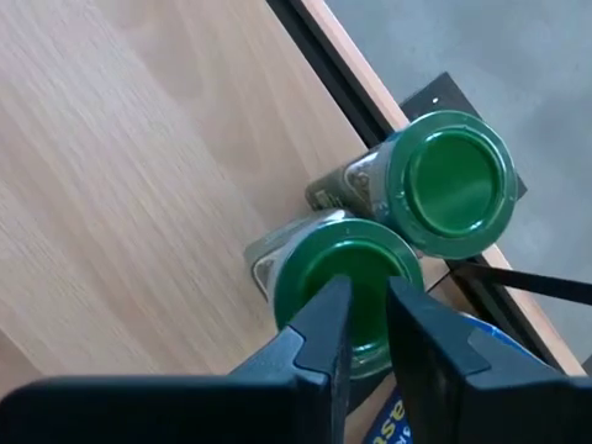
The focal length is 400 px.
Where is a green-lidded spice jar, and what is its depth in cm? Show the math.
Location: (429, 184)
Edge pixels: (386, 140), (458, 258)
Size in the image = √((458 − 386)² + (258 − 140)²) = 138 px
Physical size ≈ 4.0 cm
Depth = focal length × physical size ÷ size in the image = 400 × 4.0 ÷ 138 = 11.6 cm
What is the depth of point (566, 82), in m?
1.284
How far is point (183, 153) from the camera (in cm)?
19.7
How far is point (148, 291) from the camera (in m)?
0.194
